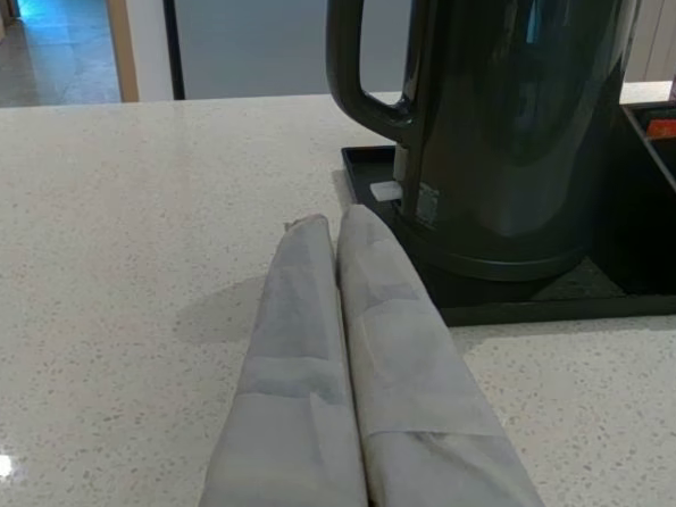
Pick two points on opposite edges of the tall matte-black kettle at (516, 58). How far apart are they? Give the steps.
Physical size ~ 18.2 cm
Endpoints: (328, 16), (620, 82)
Apparent size = sqrt((620 - 328)**2 + (82 - 16)**2) = 299 px
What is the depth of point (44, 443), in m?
0.399
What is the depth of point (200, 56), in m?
1.975
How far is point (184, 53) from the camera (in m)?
1.971
